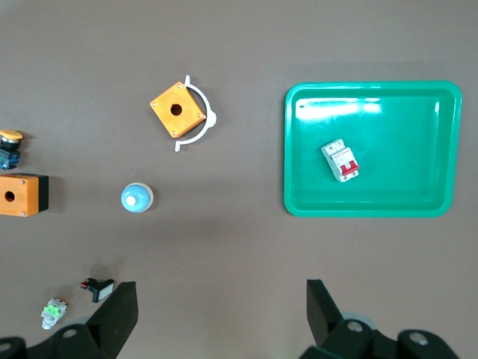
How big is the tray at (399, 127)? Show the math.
Real size ≈ 33.4 cm
Edges: (284, 148), (457, 148)
Size in pixels = 457 - 284 = 173 px
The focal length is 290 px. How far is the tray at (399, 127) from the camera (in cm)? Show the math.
Depth = focal length * real size / size in pixels = 290 * 33.4 / 173 = 56.0 cm
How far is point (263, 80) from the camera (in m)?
0.578
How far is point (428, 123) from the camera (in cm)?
57.2
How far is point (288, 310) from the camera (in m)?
0.645
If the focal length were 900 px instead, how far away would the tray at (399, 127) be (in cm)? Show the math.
Depth = focal length * real size / size in pixels = 900 * 33.4 / 173 = 173.8 cm
